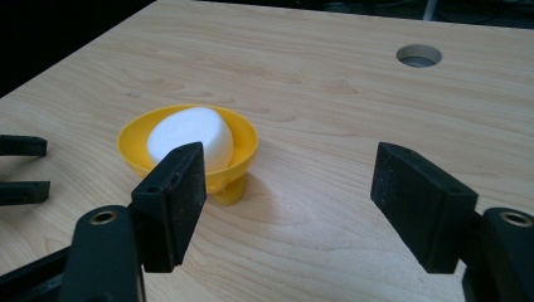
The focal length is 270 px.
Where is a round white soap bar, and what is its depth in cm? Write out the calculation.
Position in the image: (195, 125)
Edges: (153, 131), (232, 143)
Size in the image = √((232 - 153)² + (143 - 131)²) = 80 px
Real size ≈ 6.6 cm
Distance = focal length × real size / size in the image = 270 × 6.6 / 80 = 22.3 cm
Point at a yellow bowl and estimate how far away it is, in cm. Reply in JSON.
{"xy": [227, 179], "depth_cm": 20.2}
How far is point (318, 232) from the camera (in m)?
0.21
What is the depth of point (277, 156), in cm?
26.4
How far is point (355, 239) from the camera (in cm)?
20.2
